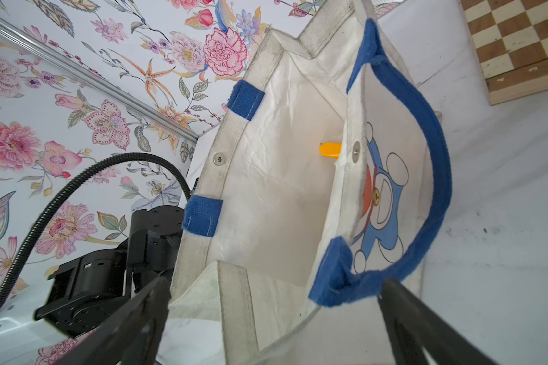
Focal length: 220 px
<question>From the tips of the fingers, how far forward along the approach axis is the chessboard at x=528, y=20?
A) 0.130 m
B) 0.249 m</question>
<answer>B</answer>
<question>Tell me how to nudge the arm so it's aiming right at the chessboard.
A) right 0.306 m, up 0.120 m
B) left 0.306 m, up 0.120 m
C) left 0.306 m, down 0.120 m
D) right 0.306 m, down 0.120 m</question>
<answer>A</answer>
